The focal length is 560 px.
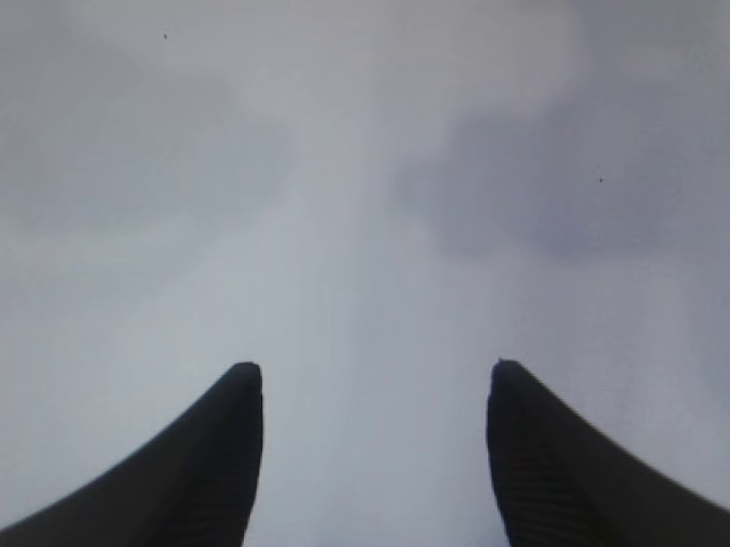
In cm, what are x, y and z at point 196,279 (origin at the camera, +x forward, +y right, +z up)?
(26.3, -7.9, -1.2)

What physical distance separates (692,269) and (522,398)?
206 millimetres

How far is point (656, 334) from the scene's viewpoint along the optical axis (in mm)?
265

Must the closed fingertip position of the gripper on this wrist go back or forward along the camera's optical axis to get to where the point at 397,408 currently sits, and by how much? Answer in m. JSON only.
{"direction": "forward", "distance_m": 0.148}

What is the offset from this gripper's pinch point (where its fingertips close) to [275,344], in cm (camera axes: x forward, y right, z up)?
(14.5, -4.5, -0.7)

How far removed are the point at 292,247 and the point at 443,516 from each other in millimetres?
148

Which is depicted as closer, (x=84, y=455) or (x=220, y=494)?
(x=220, y=494)

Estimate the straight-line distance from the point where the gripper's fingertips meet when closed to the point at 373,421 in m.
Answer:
0.155

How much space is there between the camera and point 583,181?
0.854 ft

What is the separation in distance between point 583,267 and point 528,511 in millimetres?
187

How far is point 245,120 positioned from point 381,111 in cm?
6.2

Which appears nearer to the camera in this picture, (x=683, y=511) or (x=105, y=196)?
(x=683, y=511)

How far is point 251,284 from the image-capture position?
0.263m

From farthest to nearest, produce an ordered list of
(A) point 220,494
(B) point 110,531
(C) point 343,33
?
(C) point 343,33 → (A) point 220,494 → (B) point 110,531

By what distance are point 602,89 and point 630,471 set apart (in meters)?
0.220

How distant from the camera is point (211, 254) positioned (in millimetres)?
262

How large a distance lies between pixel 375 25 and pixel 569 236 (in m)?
0.131

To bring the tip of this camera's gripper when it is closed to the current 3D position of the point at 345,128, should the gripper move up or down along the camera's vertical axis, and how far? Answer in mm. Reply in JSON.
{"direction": "up", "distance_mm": 94}

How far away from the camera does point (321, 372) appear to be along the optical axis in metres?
0.266

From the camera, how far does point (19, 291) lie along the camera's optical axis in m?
0.263

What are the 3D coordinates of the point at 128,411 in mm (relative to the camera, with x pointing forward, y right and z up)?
(267, -112, -74)

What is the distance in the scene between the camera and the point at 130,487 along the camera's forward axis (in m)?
0.074

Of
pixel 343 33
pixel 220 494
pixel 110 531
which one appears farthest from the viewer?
pixel 343 33

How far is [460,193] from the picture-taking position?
0.854 ft

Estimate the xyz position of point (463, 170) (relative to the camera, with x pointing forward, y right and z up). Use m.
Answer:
(0.260, 0.046, 0.039)

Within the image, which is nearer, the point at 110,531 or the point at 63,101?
the point at 110,531

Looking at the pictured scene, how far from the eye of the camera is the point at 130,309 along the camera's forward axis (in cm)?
26.4
